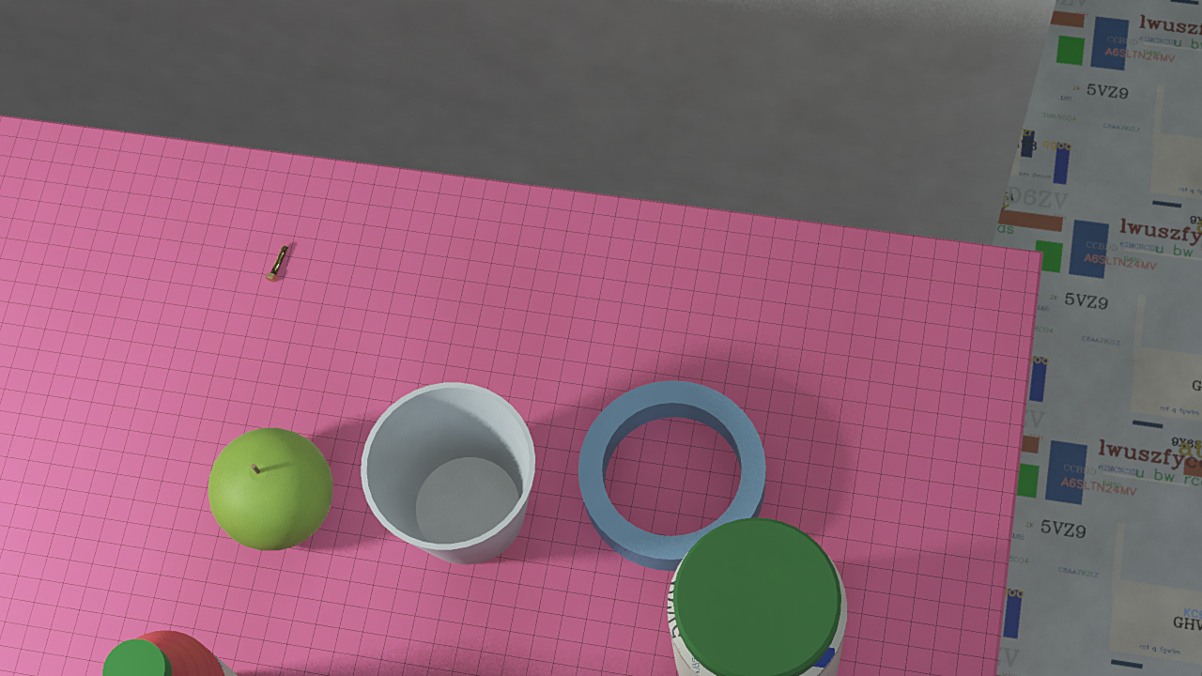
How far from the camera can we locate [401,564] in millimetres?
1109

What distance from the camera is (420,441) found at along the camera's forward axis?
3.589 feet

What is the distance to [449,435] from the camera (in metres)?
1.102

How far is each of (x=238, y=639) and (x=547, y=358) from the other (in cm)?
23.3

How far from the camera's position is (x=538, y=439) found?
113.0cm

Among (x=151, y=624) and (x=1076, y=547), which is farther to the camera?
(x=1076, y=547)

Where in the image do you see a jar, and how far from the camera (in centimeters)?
(757, 604), 96.4 centimeters

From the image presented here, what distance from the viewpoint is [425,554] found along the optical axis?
1.110 metres

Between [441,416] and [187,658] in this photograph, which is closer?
[187,658]

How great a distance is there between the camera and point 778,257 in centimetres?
116.0

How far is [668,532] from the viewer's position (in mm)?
1104

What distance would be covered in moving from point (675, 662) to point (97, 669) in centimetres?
31.8

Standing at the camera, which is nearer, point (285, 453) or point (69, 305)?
point (285, 453)

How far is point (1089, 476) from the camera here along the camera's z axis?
1886 millimetres

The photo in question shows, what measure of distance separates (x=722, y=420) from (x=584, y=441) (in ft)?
0.251

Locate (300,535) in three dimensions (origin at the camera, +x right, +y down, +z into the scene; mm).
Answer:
(-162, 107, 1083)

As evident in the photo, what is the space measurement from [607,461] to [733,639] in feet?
0.601

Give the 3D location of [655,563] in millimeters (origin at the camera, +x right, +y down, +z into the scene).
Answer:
(30, 122, 1085)
